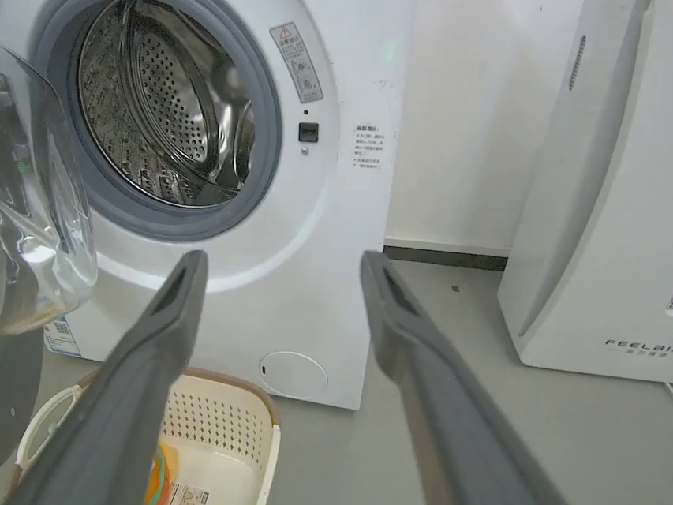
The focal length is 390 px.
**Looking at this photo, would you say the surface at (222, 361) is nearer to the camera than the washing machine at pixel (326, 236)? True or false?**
false

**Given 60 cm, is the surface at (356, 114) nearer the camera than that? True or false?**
true

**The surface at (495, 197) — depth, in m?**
0.974 m

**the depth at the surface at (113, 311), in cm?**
60.2 cm

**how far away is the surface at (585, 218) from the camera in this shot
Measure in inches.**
25.5 in

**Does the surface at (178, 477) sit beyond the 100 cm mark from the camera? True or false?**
false

